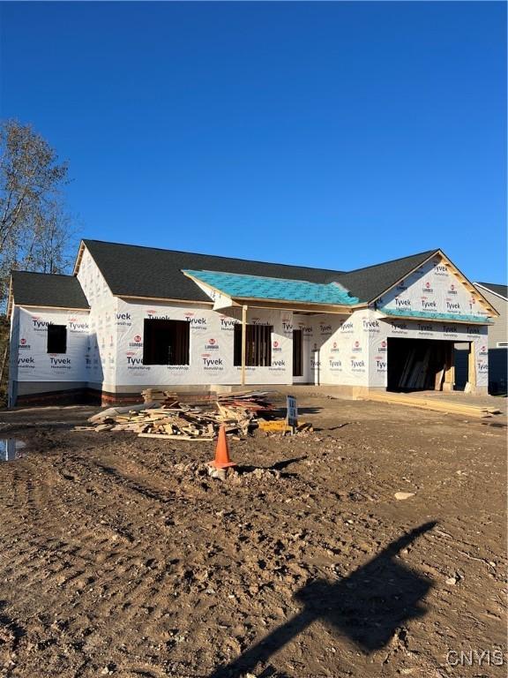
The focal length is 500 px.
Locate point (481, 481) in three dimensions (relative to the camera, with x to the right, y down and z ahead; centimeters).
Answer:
(335, 210, 733)

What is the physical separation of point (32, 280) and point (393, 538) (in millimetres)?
21818

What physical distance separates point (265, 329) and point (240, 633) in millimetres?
18466

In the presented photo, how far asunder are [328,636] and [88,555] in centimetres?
231

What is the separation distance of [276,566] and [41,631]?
1.87 m

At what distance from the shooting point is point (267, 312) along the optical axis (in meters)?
21.4

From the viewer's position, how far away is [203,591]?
3812 millimetres

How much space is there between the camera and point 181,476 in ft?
23.9

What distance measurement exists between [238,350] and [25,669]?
18.3 m

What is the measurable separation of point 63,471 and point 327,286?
1780 centimetres

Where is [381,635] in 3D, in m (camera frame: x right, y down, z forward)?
(0.85, 1.98, 3.32)

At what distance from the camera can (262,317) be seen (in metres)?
21.2

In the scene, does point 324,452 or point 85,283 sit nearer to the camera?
point 324,452

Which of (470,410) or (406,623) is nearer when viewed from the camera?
(406,623)

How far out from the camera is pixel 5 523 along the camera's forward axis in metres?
5.34

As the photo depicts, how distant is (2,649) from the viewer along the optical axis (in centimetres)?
307

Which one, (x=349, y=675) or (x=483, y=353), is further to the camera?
(x=483, y=353)

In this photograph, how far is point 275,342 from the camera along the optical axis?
21.6 metres

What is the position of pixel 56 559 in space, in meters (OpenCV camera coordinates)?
(-1.75, 1.95, 4.40)

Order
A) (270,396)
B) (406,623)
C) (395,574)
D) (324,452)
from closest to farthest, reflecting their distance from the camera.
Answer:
(406,623) < (395,574) < (324,452) < (270,396)

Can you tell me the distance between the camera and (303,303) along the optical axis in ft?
64.3

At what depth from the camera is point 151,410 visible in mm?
12625

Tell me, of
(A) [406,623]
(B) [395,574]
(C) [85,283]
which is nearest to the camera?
(A) [406,623]
